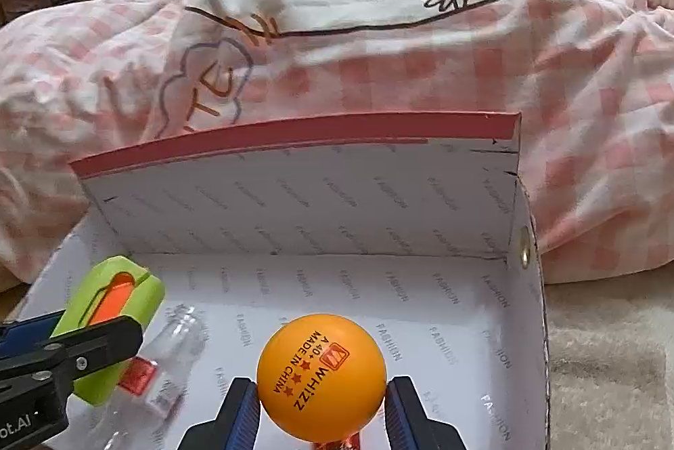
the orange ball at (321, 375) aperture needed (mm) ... 37
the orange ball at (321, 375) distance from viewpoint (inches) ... 4
